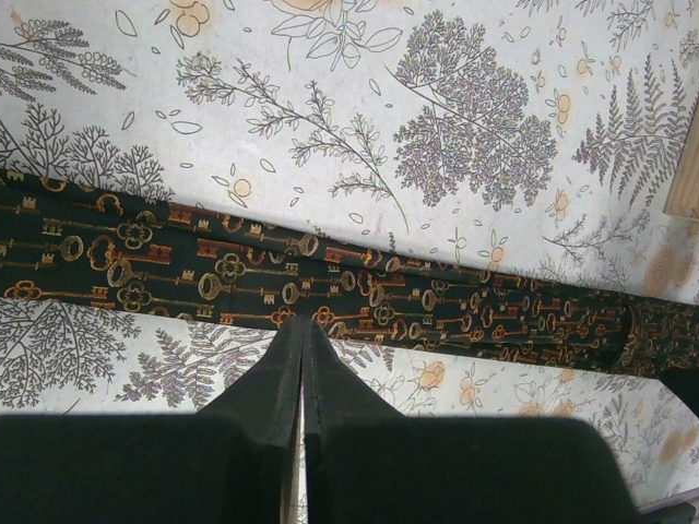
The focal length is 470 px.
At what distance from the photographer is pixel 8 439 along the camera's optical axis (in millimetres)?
30

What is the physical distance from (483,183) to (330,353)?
0.18 meters

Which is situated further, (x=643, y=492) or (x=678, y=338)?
(x=643, y=492)

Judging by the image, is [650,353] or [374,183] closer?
[374,183]

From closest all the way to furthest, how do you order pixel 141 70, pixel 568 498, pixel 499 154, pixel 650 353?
pixel 568 498 → pixel 141 70 → pixel 499 154 → pixel 650 353

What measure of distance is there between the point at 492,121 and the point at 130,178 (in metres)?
0.19

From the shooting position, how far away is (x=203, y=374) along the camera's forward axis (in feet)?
0.66

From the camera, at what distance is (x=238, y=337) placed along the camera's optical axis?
20.6 centimetres

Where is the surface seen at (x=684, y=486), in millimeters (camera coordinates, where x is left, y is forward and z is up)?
(-372, 549, -251)

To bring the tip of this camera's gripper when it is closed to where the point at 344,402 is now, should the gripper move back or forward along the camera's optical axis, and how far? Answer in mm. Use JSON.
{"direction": "back", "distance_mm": 67}

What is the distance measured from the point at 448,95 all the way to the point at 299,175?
0.09 meters

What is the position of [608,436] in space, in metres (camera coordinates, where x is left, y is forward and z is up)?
(-0.224, 0.422, -0.151)

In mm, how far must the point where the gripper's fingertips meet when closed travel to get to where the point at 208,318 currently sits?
63

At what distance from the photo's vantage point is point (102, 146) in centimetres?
15.9

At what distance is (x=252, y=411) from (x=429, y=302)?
187 mm

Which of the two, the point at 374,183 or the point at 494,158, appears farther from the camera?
the point at 494,158

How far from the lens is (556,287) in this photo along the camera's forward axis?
0.31 metres

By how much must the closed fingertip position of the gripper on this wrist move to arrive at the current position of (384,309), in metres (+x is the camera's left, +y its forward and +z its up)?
(-0.032, 0.090, -0.004)

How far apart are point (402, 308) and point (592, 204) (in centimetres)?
16.7

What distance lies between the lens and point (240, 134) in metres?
0.18

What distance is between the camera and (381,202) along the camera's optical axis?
230 mm

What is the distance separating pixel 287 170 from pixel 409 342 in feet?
0.37

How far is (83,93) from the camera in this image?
0.499ft

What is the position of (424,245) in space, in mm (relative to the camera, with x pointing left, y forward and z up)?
(-39, 252, 9)

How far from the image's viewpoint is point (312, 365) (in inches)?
3.97

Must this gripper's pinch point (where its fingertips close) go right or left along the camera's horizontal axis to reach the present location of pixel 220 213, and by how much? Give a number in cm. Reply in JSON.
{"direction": "left", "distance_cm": 3.8}

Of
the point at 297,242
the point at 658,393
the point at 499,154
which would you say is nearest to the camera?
the point at 297,242
